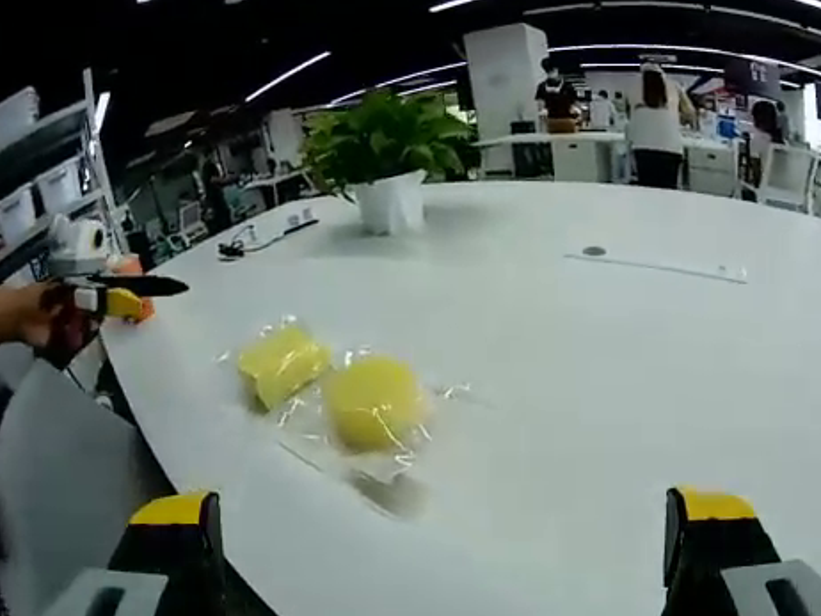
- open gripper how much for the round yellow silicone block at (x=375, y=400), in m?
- 0.075 metres
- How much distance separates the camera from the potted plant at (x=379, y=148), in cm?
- 62.7 centimetres
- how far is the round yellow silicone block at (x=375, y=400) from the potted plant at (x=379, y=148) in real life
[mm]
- 528 millimetres
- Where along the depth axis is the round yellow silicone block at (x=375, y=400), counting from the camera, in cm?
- 28.0 centimetres
